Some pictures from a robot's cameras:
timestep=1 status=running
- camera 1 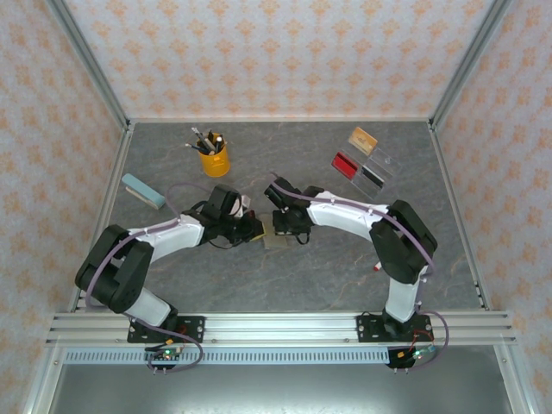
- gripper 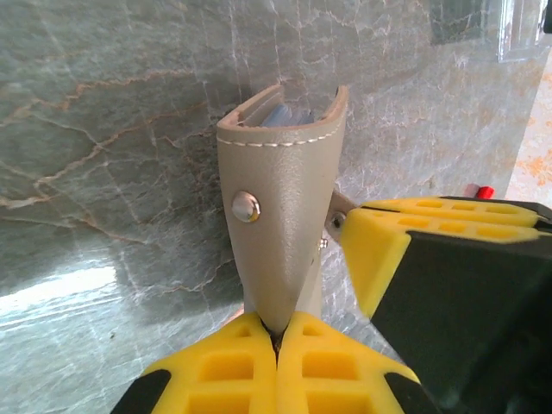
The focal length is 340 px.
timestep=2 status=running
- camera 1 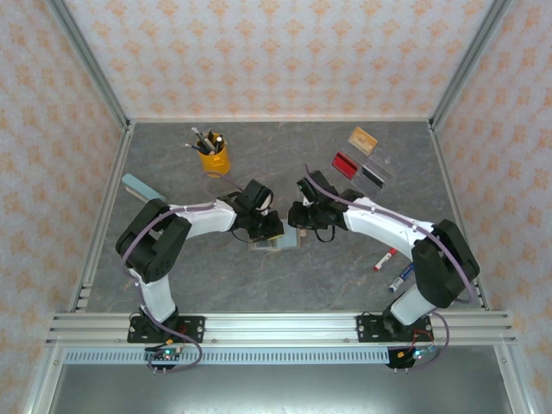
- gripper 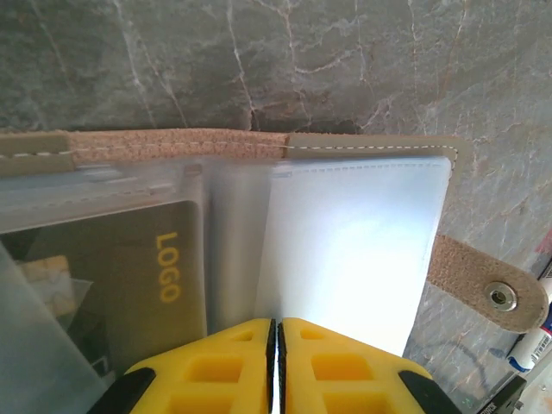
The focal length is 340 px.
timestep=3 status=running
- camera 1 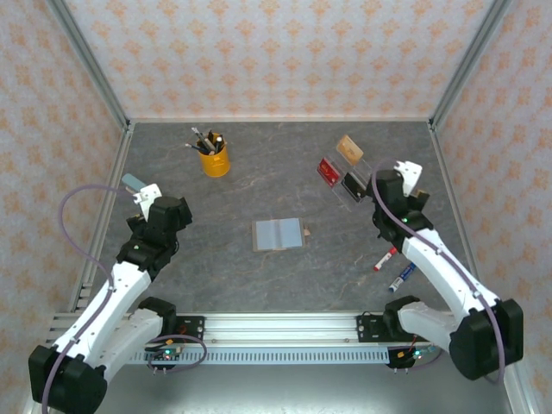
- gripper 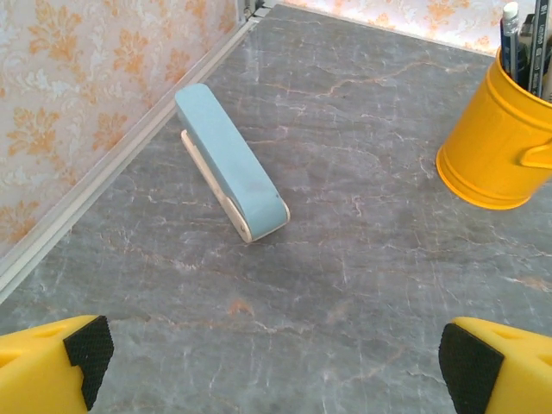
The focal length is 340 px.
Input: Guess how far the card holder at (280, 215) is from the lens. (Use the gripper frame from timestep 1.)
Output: Roughly 2.9 inches.
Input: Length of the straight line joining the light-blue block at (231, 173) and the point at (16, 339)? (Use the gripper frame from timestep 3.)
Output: It comes to 8.0 inches.
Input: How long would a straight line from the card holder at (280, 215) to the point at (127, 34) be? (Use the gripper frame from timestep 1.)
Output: 2.8 inches
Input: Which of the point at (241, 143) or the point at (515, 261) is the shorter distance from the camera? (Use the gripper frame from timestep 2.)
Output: Closer: the point at (241, 143)
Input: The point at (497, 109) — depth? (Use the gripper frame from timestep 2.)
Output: The point at (497, 109) sits about 5.8 inches away.
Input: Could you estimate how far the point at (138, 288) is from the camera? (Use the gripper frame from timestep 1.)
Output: The depth is 4.7 inches.
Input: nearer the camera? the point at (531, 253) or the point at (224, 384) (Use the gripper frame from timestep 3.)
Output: The point at (224, 384) is closer.
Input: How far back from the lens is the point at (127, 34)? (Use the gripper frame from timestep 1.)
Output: About 3.7 inches from the camera.
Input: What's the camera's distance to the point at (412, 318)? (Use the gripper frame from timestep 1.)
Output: Around 4.2 inches.
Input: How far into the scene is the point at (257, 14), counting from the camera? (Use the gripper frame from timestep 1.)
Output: 4.9 inches, roughly.
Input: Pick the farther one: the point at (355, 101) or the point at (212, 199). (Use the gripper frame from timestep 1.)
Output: That would be the point at (355, 101).
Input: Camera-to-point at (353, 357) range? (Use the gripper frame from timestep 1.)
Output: It's about 2.7 inches away.
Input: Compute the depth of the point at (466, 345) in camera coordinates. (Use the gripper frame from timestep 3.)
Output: Somewhere near 3.3 inches.
